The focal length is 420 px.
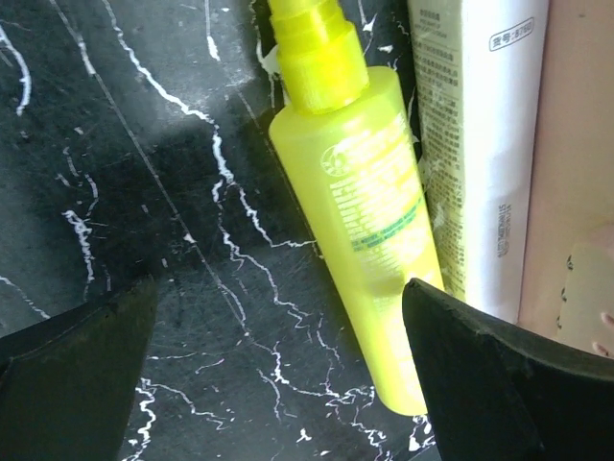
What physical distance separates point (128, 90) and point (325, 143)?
5.7 cm

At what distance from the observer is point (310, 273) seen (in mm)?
181

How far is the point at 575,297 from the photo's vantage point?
0.467ft

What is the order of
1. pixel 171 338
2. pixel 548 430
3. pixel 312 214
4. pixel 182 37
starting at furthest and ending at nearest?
pixel 171 338 > pixel 312 214 > pixel 182 37 > pixel 548 430

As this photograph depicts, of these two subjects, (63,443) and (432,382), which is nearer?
(63,443)

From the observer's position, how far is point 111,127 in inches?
4.53

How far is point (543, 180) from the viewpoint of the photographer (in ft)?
0.49

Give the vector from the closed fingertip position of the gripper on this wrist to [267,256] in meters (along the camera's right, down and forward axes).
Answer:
(-0.005, -0.009, 0.016)

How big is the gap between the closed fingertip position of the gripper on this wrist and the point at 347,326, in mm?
77

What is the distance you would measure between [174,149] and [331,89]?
0.05 m

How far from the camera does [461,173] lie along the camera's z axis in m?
0.15

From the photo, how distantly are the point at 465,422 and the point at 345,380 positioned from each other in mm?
146

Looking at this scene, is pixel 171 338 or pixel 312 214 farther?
pixel 171 338

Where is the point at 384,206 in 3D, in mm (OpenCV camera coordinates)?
(24, -8, 132)

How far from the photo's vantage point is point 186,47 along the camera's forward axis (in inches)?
4.48

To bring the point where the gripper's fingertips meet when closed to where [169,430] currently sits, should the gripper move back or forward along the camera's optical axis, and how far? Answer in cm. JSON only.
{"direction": "forward", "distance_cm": 4.4}

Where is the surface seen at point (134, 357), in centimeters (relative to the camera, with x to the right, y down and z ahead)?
(-5.3, 3.9, 12.5)

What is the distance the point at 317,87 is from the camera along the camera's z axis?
11.2 centimetres

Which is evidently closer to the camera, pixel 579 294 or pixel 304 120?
pixel 304 120

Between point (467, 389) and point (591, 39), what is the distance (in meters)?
0.10

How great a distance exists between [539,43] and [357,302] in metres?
0.10

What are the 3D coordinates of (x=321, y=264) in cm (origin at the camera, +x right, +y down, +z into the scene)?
(0.6, 1.5, 18.2)

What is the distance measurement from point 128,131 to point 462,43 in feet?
0.32

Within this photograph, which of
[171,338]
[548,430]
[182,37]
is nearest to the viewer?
[548,430]

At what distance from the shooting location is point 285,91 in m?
0.13

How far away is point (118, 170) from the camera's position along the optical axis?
122 millimetres

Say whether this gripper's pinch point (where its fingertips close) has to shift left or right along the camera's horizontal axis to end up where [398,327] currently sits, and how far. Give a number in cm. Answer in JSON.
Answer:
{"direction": "right", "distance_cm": 4.7}
